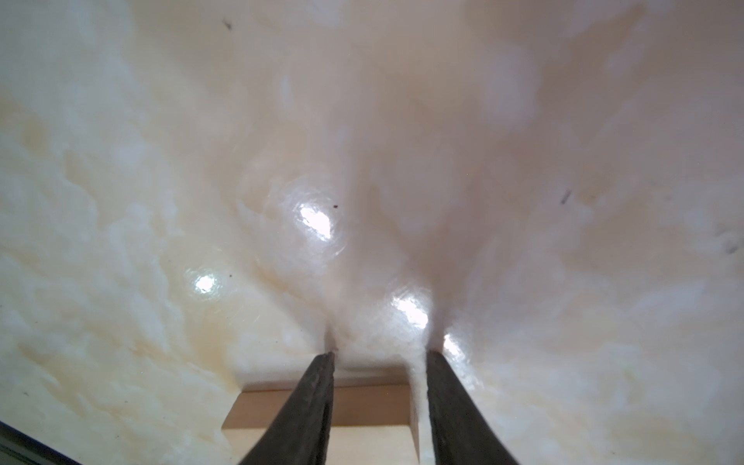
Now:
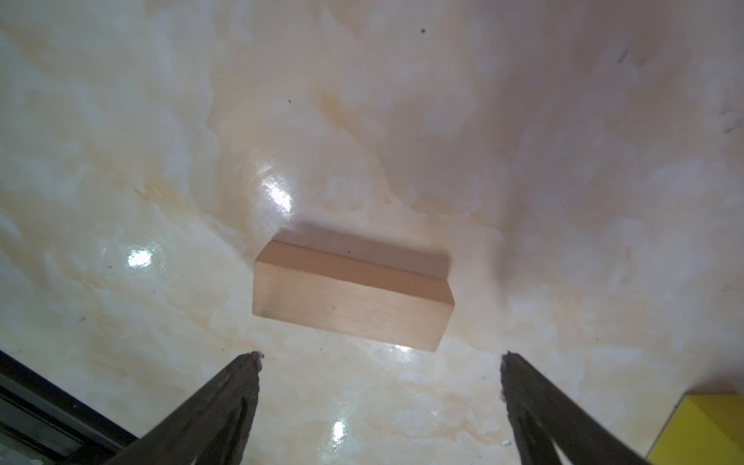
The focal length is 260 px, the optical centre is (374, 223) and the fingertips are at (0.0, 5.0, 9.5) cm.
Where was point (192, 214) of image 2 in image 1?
[176, 363]
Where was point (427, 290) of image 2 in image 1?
[389, 411]
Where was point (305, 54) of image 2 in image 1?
[233, 239]
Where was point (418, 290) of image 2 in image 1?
[380, 415]
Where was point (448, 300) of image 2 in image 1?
[406, 421]
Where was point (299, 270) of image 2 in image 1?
[264, 427]
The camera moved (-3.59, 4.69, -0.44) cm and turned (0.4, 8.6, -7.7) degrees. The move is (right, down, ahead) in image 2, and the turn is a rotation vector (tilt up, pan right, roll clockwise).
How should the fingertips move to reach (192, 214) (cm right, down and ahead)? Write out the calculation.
Match in image 1: (176, 363)
Lens distortion: small
Corrected for the turn = (176, 363) rotated by (-0.4, -8.6, 7.7) degrees = (84, 352)
Disparity in y = 352 - 214 = 138 px
Pixels from centre = 352 - 223 = 129 px
Depth = (focal length * move down - pixels from centre * move ahead) / disparity = (260 * 4.69 - 129 * (-0.44)) / 138 = (1219.4 - (-56.76)) / 138 = 1276.16 / 138 = 9.2 cm
Right of the camera = (x - centre x) * depth / focal length = (192 - 374) * 9.2 / 260 = -6.4 cm
Down from the camera = (y - centre y) * depth / focal length = (214 - 223) * 9.2 / 260 = -0.3 cm
From the fingertips = (right, down, depth) - fingertips = (-6.4, -0.3, 9.2) - (0.0, 5.0, 9.5) = (-6.4, -5.3, -0.3) cm
Between the fingers? no
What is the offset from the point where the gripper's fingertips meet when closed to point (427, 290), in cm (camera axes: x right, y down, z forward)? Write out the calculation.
Match in image 1: (389, 411)
Lens distortion: small
Corrected for the turn = (389, 411) rotated by (-0.4, -8.6, 7.7) degrees = (324, 413)
Disparity in y = 413 - 290 = 123 px
Pixels from centre = 413 - 223 = 190 px
Depth = (focal length * move down - pixels from centre * move ahead) / disparity = (260 * 4.69 - 190 * (-0.44)) / 123 = (1219.4 - (-83.6)) / 123 = 1303 / 123 = 10.6 cm
Right of the camera = (x - centre x) * depth / focal length = (427 - 374) * 10.6 / 260 = 2.2 cm
Down from the camera = (y - centre y) * depth / focal length = (290 - 223) * 10.6 / 260 = 2.7 cm
From the fingertips = (right, down, depth) - fingertips = (2.2, 2.7, 10.6) - (0.0, 5.0, 9.5) = (2.2, -2.3, 1.1) cm
Between the fingers? no
